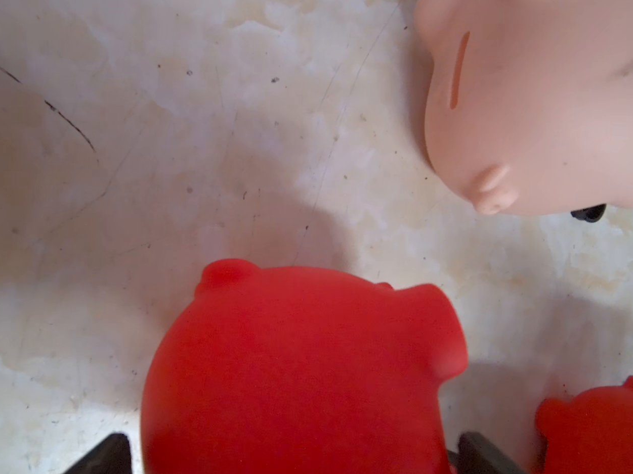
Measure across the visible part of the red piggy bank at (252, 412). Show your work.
Physical size ≈ 7.6 cm
Edge pixels: (141, 412), (439, 412)
Apparent size = 439 - 141 = 298 px
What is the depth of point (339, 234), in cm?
18.7
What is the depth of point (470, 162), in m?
0.156
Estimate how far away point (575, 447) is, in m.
0.224
